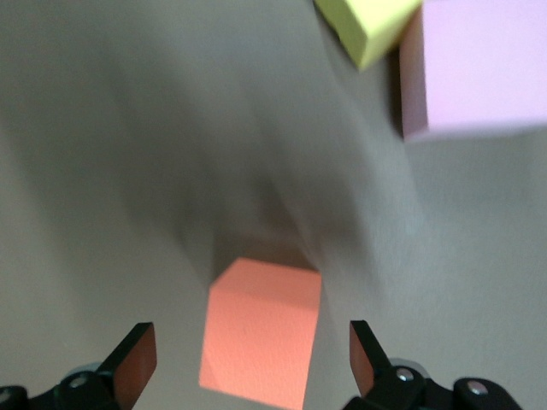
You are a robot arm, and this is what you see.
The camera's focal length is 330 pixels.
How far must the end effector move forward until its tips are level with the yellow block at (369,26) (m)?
Roughly 0.014 metres ahead of the tips.
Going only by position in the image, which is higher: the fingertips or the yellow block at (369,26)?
In the image, the yellow block at (369,26) appears higher than the fingertips.
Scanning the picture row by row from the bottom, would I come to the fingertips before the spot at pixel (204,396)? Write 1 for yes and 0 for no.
0.
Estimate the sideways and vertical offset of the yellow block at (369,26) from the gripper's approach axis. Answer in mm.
Move 57 millimetres right and 148 millimetres up.
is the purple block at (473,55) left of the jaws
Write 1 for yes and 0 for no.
0
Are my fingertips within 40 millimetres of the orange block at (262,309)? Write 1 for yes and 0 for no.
1
